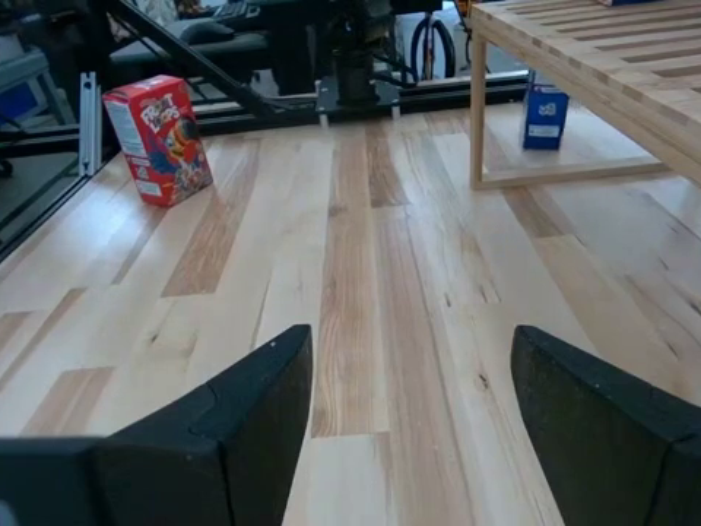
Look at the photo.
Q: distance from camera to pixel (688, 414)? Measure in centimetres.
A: Estimated at 6.4 centimetres.
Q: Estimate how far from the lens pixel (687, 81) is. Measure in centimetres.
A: Close to 17.7 centimetres.
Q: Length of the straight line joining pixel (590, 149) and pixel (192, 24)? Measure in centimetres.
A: Roughly 94.1 centimetres in a straight line.
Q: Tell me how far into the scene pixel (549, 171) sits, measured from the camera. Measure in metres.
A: I'd estimate 0.499 metres.
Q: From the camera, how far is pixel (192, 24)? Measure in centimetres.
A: It's about 110.0 centimetres away.
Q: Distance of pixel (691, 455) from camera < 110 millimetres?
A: yes
